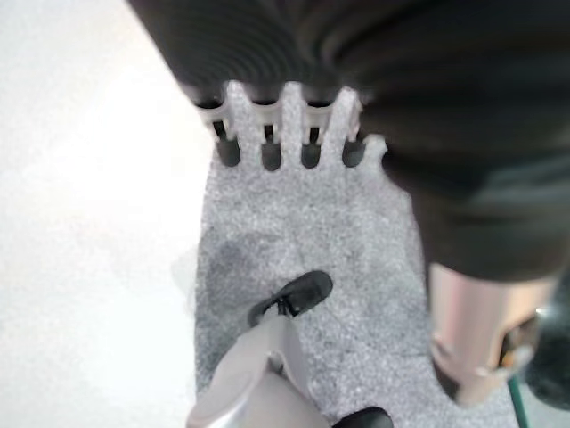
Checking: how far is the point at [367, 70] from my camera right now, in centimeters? 4.6
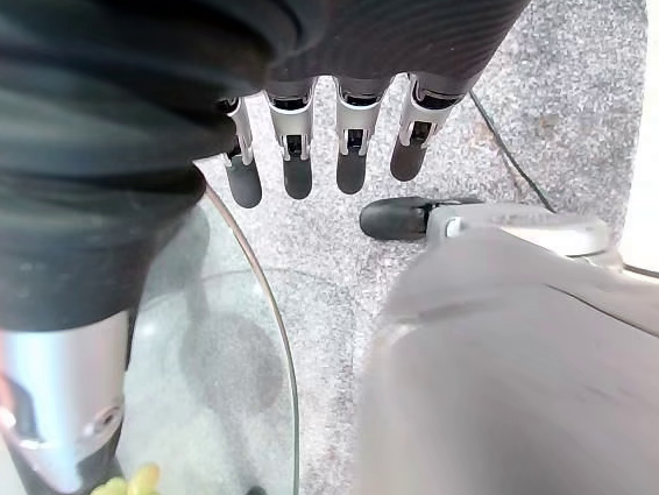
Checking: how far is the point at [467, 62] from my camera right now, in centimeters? 8.4
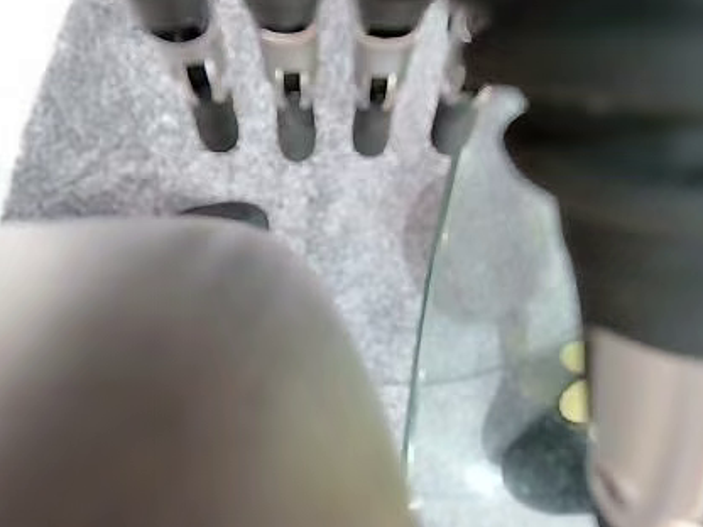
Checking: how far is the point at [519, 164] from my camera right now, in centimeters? 10.7
